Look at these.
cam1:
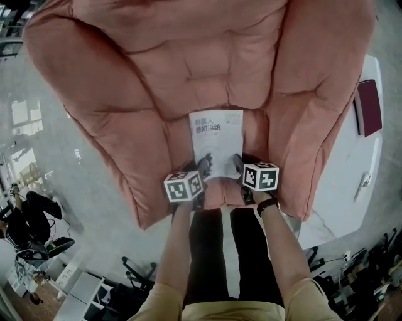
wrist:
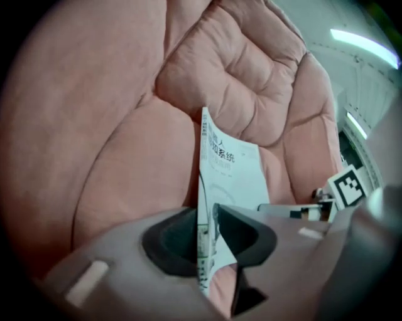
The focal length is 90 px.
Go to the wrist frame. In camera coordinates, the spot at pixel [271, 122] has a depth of 20.7 centimeters.
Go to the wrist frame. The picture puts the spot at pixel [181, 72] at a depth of 11.1 centimeters.
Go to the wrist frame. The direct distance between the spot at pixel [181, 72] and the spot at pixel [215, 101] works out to 7.8 centimeters.
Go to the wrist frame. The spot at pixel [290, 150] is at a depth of 20.6 centimeters.
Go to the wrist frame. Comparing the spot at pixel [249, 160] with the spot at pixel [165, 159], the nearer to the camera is the spot at pixel [165, 159].
